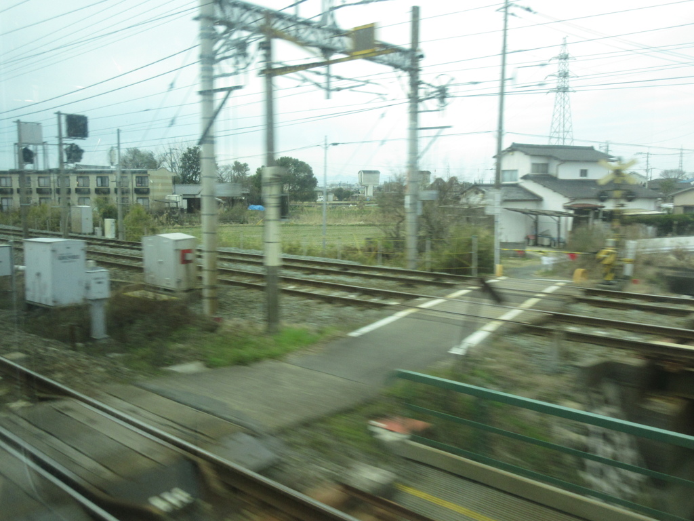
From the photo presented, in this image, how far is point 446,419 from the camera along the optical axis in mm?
4203

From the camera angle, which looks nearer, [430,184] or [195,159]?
[195,159]

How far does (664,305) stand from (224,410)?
9350 mm

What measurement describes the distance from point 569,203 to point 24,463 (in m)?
16.4

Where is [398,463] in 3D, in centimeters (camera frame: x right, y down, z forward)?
(42, 164, 420)

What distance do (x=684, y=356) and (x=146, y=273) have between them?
9.98 meters

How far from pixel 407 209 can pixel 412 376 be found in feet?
37.0

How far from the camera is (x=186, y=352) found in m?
7.28

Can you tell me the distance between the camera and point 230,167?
995 centimetres

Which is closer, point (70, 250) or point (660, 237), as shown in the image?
point (70, 250)

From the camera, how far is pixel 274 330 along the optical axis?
27.2ft

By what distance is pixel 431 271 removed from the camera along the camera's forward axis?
1633cm

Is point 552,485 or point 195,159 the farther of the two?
point 195,159

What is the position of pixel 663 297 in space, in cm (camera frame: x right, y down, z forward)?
(652, 76, 1070)

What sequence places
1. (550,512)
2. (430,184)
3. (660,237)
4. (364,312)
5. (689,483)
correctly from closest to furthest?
(689,483) < (550,512) < (364,312) < (660,237) < (430,184)

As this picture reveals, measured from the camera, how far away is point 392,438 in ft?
14.6

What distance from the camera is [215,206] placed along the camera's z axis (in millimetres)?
9086

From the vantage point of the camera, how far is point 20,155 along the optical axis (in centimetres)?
916

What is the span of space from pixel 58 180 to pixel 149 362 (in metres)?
6.64

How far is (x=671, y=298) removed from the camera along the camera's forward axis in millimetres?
10578

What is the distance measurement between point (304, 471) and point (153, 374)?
3.15 m

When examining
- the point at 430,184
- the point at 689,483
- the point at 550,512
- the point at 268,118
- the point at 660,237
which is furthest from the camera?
the point at 430,184

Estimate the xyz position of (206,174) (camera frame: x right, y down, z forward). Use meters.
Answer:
(-2.43, -1.48, 9.00)
